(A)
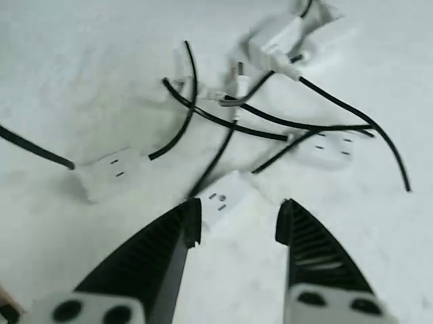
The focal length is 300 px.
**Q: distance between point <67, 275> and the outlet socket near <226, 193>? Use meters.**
0.14

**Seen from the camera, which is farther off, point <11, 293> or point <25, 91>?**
point <25, 91>

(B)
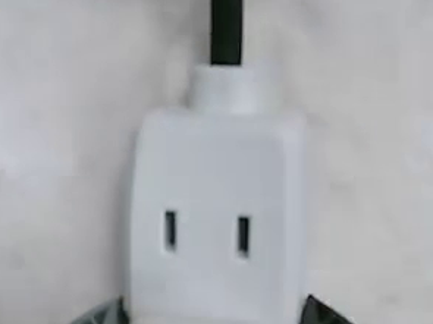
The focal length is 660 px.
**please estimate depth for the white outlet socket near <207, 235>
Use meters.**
0.11

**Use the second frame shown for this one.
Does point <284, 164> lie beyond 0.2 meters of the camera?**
no

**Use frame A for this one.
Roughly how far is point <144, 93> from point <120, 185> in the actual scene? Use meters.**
0.09

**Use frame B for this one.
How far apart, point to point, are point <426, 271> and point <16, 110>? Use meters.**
0.09

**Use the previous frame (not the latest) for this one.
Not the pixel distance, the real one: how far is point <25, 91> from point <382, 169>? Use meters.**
0.33

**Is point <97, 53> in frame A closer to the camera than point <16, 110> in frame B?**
no

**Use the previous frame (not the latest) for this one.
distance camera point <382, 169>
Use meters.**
0.27

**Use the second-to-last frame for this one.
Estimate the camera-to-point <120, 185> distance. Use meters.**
0.26

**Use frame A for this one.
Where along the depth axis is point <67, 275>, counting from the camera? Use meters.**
0.24

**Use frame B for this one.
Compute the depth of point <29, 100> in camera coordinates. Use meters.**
0.13

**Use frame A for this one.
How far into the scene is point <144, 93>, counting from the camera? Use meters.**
0.28

